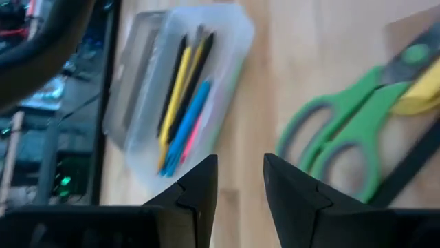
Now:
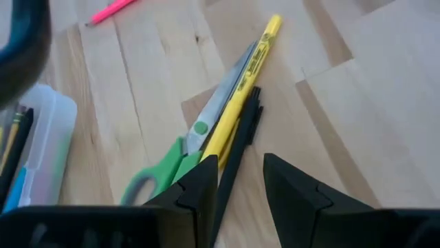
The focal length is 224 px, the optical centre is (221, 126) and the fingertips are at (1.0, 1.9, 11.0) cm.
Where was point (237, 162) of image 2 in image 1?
out of view
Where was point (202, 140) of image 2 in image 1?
[416, 68]
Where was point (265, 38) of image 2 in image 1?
out of view
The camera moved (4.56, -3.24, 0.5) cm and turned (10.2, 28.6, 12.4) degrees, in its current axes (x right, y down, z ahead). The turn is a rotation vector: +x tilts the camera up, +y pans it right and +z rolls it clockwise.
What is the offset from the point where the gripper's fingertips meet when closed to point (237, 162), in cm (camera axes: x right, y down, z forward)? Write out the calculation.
Same point in image 1: out of view, so can't triangulate
Depth ≈ 16.1 cm
Right of the camera = (x - centre x) · depth / focal length = (237 - 221) · 16.1 / 224 = 1.2 cm
Down from the camera = (y - centre y) · depth / focal length = (162 - 126) · 16.1 / 224 = 2.6 cm
From the fingertips = (right, down, depth) - fingertips = (1.2, 2.6, 16.1) - (1.0, 1.9, 11.0) = (0.2, 0.7, 5.1) cm
Between the fingers? no
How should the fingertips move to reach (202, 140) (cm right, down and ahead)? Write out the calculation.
Same point in image 1: (416, 68)
Lens distortion: small
Without the rotation = (416, 68) rotated by (-10.2, -28.6, -12.4) degrees = (260, 97)
Parallax in x = 260 - 202 = 58 px
Pixels from centre = 260 - 221 = 39 px
Depth = (focal length · move right - pixels from centre · move ahead) / parallax = (224 · 4.56 - 39 · 0.5) / 58 = (1021.44 - 19.5) / 58 = 1001.94 / 58 = 17.3 cm
Right of the camera = (x - centre x) · depth / focal length = (202 - 221) · 17.3 / 224 = -1.5 cm
Down from the camera = (y - centre y) · depth / focal length = (140 - 126) · 17.3 / 224 = 1.1 cm
From the fingertips = (right, down, depth) - fingertips = (-1.5, 1.1, 17.3) - (1.0, 1.9, 11.0) = (-2.5, -0.8, 6.3) cm
Between the fingers? no
